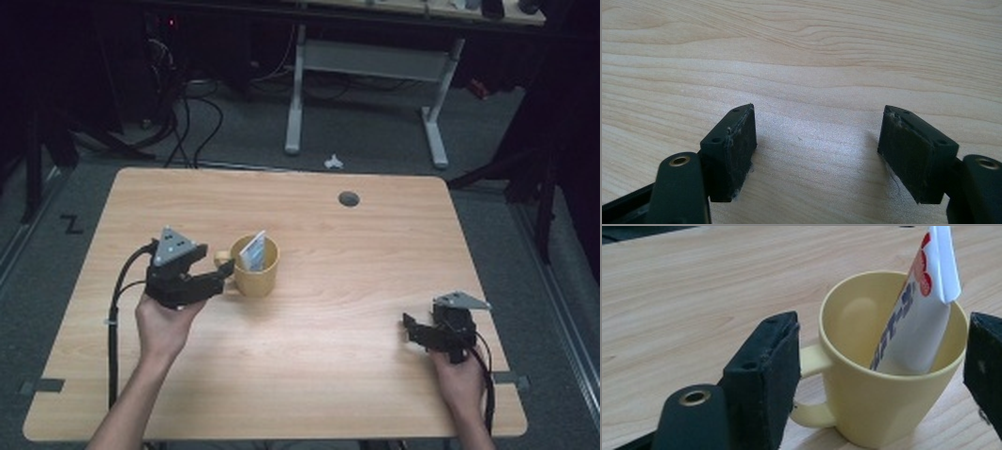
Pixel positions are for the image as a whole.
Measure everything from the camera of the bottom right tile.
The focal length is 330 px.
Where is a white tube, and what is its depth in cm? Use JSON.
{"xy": [919, 299], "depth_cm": 13.7}
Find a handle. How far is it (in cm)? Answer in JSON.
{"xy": [814, 414], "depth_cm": 22.1}
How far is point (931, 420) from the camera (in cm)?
25.6
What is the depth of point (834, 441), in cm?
23.8
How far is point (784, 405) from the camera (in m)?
0.086
